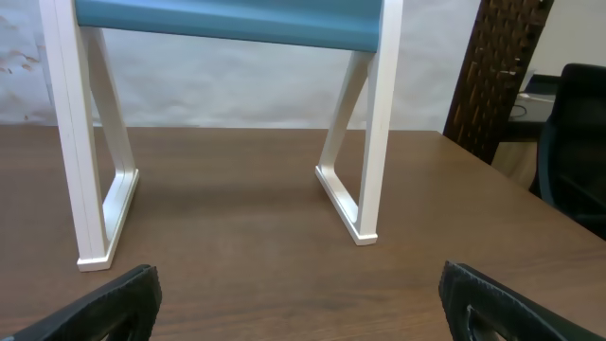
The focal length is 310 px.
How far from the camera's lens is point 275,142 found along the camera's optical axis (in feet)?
1.914

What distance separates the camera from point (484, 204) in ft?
1.604

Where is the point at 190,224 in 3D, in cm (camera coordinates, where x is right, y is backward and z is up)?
(-13.1, -36.8, -6.0)

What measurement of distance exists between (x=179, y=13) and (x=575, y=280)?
1.677 feet

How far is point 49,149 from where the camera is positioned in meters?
0.467

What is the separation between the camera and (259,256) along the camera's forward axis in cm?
33.8

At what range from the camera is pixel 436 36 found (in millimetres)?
650

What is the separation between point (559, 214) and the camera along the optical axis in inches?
19.26

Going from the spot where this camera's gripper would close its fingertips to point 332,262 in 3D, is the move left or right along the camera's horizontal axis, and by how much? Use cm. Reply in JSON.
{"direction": "right", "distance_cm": 3.4}

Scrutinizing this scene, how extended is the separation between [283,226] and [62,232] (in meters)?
0.240

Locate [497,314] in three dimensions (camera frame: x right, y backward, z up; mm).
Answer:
(47, -73, -34)

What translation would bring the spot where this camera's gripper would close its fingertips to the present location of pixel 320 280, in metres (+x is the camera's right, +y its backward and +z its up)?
(0.019, -0.223, -0.077)

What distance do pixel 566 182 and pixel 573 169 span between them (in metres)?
0.050

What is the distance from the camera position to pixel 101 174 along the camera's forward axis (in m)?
0.428

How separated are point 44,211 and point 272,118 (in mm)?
398

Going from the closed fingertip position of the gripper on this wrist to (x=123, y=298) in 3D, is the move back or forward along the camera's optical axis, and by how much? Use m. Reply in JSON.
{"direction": "back", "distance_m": 0.017}

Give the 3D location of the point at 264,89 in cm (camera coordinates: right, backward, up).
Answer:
(-7.1, -60.3, 16.2)

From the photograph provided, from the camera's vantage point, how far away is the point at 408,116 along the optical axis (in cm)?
71.3

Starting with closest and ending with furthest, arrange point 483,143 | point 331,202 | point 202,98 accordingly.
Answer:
point 331,202 → point 202,98 → point 483,143

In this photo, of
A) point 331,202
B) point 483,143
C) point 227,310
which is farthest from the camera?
point 483,143

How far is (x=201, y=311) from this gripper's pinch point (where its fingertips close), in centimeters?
21.8

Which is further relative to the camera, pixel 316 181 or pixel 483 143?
pixel 483 143

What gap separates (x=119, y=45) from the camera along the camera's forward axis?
1.658 ft

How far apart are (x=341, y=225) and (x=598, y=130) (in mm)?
727

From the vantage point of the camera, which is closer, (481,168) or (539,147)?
(481,168)

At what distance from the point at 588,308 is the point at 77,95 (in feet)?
1.774
